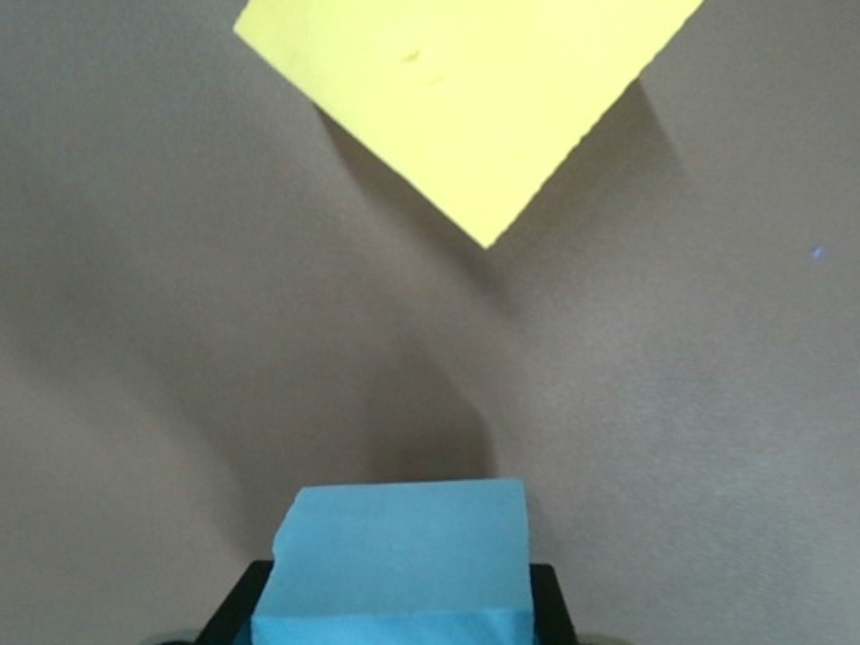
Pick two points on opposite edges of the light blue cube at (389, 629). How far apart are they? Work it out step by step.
Real size ≈ 5.3 cm
Endpoints: (252, 629), (534, 629)
Apparent size = 534 − 252 = 282 px
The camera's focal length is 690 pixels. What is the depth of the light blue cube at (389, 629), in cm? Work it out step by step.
Distance = focal length × real size ÷ apparent size = 690 × 5.3 ÷ 282 = 13.0 cm
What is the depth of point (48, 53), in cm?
18.2
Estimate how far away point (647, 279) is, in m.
0.187
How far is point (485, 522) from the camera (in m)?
0.160
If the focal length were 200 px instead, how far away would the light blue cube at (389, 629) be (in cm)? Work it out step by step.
Distance = focal length × real size ÷ apparent size = 200 × 5.3 ÷ 282 = 3.8 cm
